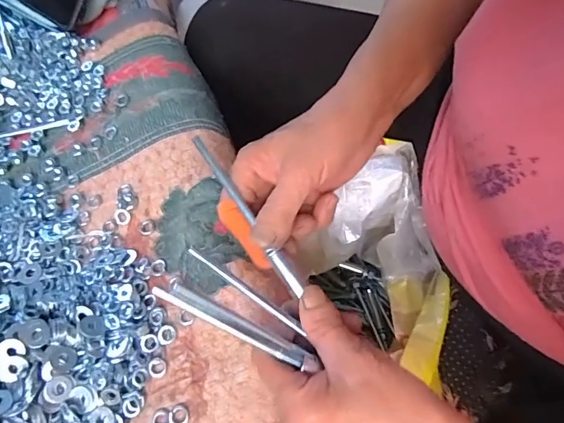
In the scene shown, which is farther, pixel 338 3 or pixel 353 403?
pixel 338 3

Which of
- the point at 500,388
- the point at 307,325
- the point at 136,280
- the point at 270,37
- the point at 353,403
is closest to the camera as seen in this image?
the point at 353,403

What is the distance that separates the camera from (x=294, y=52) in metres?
0.524

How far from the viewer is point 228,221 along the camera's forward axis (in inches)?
11.88

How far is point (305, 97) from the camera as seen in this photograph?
538 millimetres

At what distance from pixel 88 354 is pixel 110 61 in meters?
0.299

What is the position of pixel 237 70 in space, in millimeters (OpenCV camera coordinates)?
(-54, -168, 512)

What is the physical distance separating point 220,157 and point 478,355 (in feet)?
1.011

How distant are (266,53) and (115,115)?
204 millimetres

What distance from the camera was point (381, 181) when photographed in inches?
16.74

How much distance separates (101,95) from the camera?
16.74 inches

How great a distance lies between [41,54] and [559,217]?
0.483 metres

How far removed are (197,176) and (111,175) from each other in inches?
3.38

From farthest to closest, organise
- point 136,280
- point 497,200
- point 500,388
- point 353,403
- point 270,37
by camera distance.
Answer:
point 270,37
point 500,388
point 136,280
point 497,200
point 353,403

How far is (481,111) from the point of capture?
27.2cm

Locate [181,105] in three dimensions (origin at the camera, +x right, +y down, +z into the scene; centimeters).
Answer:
(-9.7, -10.1, 40.6)

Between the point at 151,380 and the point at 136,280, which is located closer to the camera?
the point at 151,380

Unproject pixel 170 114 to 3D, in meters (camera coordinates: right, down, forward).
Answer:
(-0.105, -0.091, 0.398)

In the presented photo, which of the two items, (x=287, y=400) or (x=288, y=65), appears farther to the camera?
(x=288, y=65)

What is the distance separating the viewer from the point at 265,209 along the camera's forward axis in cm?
28.0

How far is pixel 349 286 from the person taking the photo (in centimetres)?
55.1

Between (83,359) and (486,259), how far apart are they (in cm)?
30.8

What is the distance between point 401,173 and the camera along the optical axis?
16.44 inches
